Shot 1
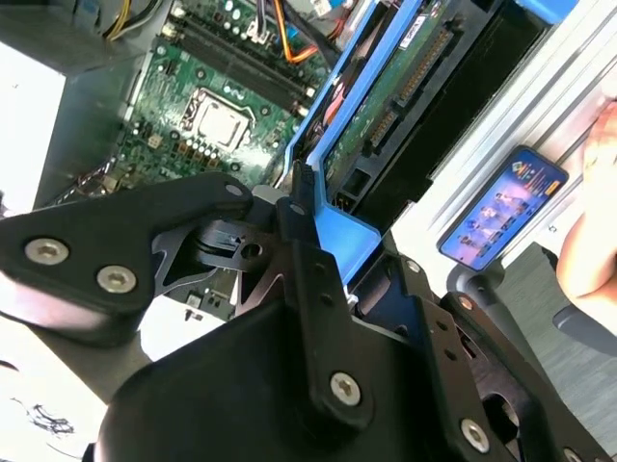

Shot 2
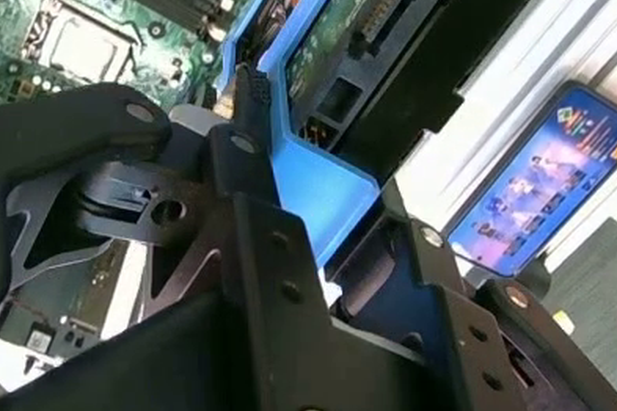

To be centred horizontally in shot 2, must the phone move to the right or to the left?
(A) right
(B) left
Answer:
(B) left
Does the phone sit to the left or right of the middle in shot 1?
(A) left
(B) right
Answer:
(B) right
